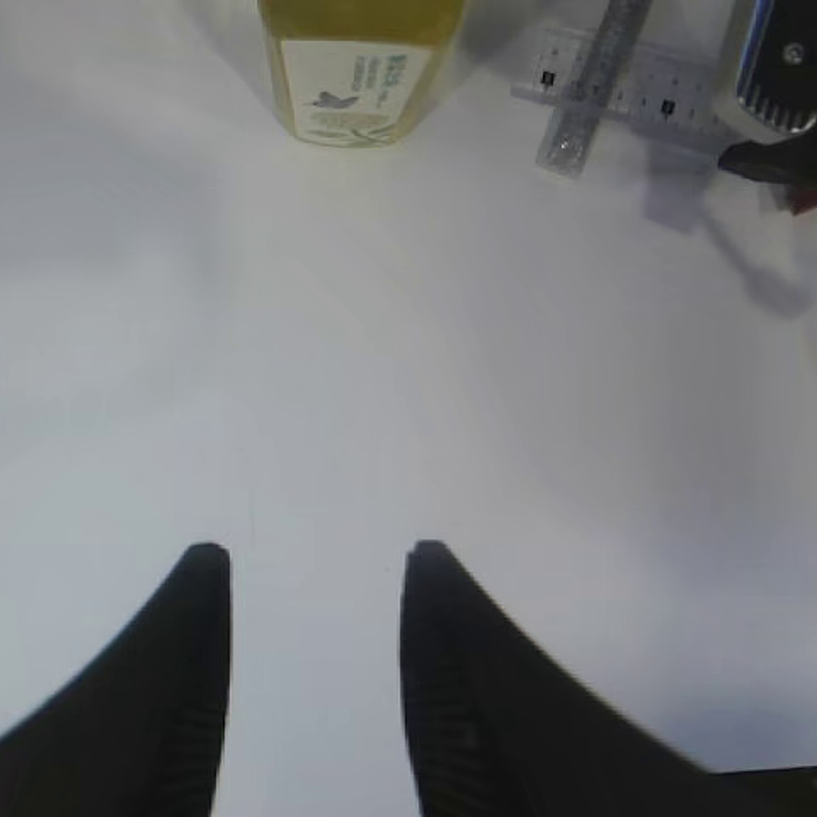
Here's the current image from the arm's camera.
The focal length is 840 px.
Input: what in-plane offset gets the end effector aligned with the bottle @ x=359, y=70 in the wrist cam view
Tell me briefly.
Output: 1.5 centimeters right and 6.9 centimeters up, then it's aligned.
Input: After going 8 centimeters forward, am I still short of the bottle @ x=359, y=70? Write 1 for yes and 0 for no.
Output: 1
